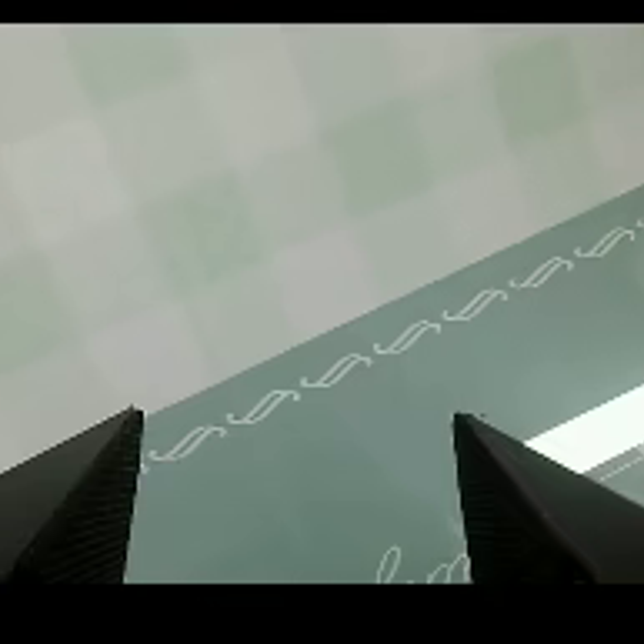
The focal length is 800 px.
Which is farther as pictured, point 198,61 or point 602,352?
point 602,352

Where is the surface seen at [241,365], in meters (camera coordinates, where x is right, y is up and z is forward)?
(-0.033, -0.018, 0.332)

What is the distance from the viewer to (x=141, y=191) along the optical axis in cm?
30.6

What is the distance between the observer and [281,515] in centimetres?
35.1

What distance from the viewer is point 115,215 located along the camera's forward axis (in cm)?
30.5

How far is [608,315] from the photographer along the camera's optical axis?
380 mm

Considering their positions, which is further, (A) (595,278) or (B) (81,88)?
(A) (595,278)

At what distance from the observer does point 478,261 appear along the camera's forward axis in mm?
355

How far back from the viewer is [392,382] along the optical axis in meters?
0.354

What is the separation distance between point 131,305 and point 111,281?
0.012 m

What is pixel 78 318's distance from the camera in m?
0.308

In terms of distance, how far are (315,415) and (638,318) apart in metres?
0.165

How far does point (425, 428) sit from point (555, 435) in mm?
68

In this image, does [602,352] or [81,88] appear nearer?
[81,88]

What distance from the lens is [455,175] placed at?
0.343 meters

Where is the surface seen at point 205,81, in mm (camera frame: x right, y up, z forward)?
(-45, 92, 305)

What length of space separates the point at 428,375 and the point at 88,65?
190 millimetres

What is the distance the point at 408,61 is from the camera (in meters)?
0.327

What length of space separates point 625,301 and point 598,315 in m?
0.015

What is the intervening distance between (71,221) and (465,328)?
174 millimetres

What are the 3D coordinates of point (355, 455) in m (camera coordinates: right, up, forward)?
(0.015, -0.059, 0.355)
